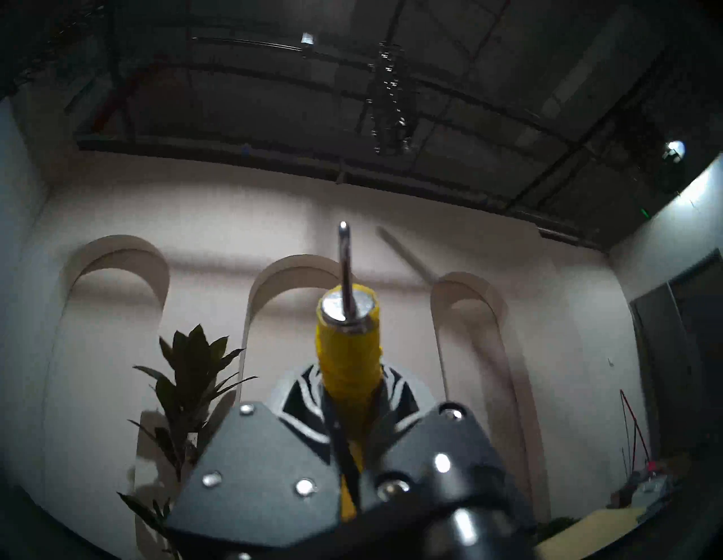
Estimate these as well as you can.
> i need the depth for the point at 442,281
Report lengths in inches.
92.4 inches
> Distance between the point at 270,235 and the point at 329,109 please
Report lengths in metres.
1.669 metres
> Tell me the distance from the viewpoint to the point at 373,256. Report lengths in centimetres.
214.0 centimetres
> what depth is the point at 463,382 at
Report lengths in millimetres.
2044 millimetres
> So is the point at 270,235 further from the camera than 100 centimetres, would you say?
yes
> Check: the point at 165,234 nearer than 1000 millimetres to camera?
no
